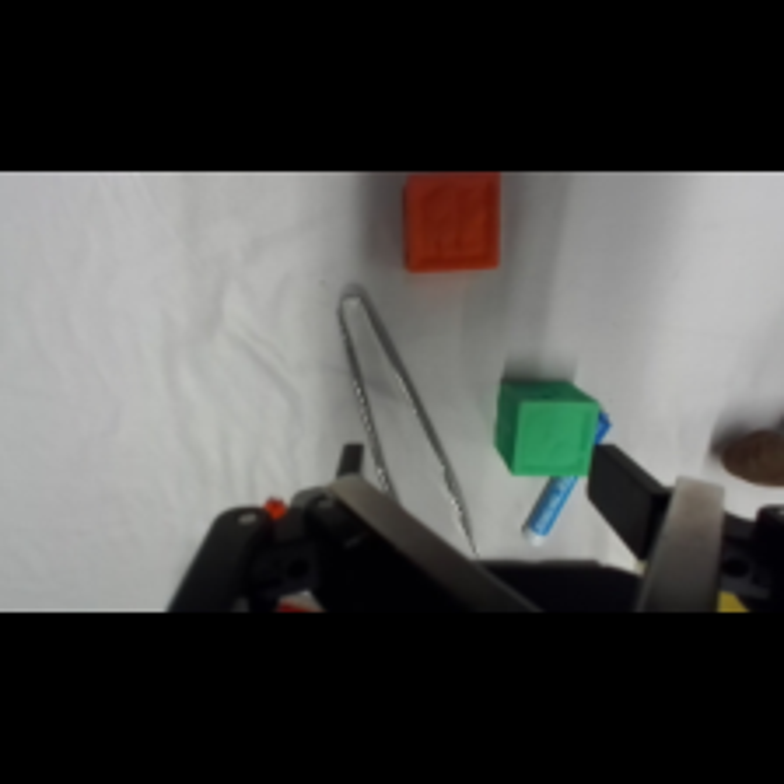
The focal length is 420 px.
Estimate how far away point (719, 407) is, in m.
0.342
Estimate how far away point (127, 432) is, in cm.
33.9
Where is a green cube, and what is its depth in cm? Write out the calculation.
Location: (544, 428)
Edge pixels: (498, 428), (596, 428)
Size in pixels = 596 - 498 = 98 px
Actual size: about 6.6 cm
Distance = focal length * actual size / size in pixels = 420 * 6.6 / 98 = 28.3 cm
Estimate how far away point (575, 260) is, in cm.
30.9
